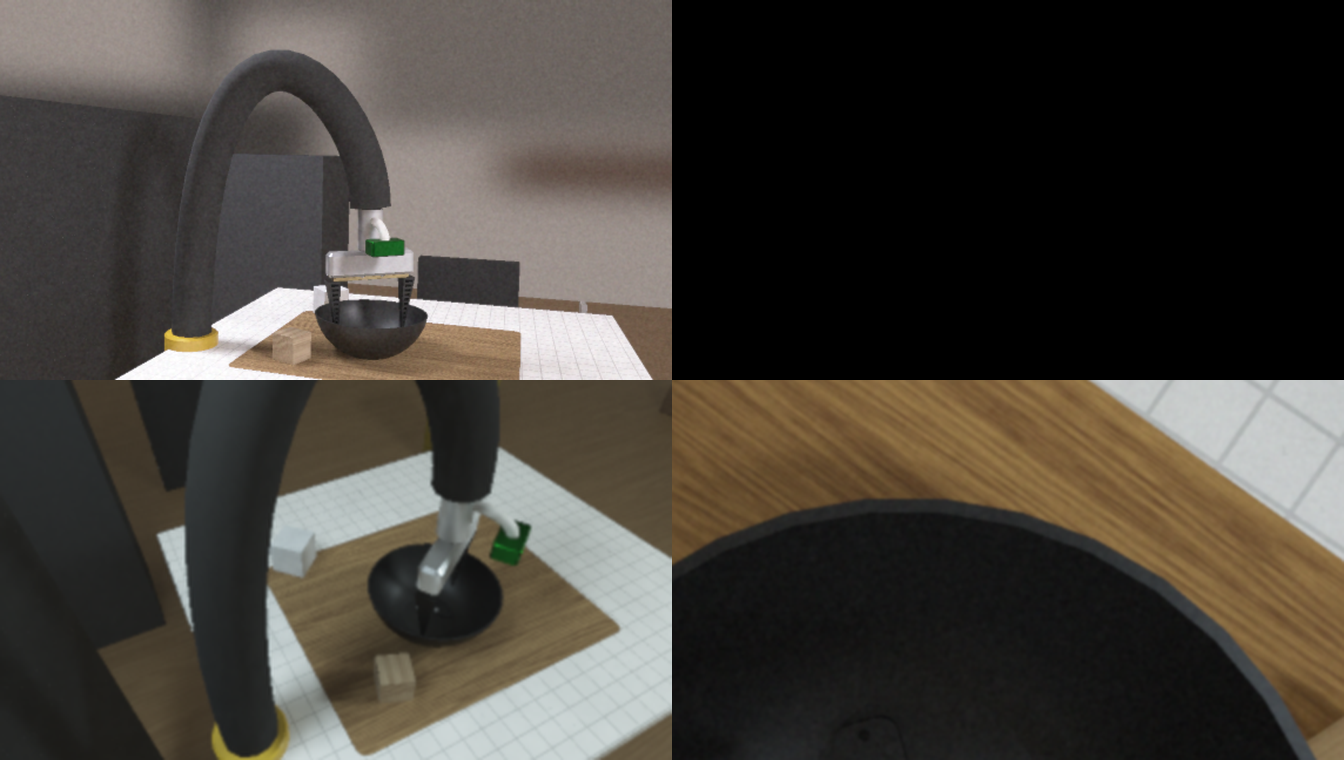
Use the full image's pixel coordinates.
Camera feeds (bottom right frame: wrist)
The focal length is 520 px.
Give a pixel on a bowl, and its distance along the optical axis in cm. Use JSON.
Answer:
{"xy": [993, 726], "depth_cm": 17.0}

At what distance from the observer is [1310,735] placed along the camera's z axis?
185 millimetres

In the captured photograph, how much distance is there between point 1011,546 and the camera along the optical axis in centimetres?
12.1

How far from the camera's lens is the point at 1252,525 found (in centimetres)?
18.2

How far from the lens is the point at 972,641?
6.35 inches

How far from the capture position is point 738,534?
0.102 meters

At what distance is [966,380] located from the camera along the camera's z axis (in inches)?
6.76

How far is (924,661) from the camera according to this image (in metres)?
0.165

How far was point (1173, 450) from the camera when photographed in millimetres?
179
